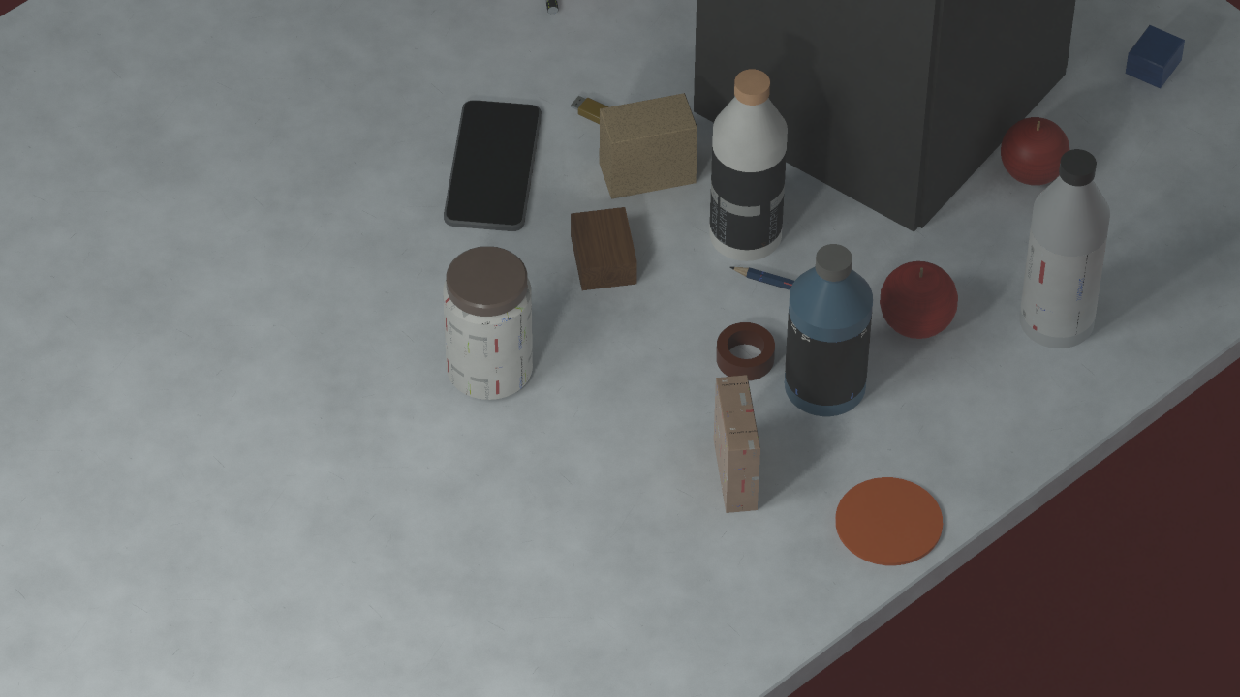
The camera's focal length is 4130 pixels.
1. what is distance of the jar located at column 487, row 322 to the camera
Round it. Answer in a sentence.
The camera is 3.4 m from the jar located at column 487, row 322.
2. Depth of the block located at column 1155, row 56 from the viewer? Round it. Tell me briefly.
About 3.7 m from the camera.
3. Tell me how far into the scene the box located at column 648, row 145 sits, measured from the camera. Round it. Tell me briefly.
Around 3.6 m.
4. How far would I have to move to get from point column 141, row 298 to the box located at column 648, row 145 in a straight line? Round it. Tell me briefly.
Around 0.5 m, point to point.
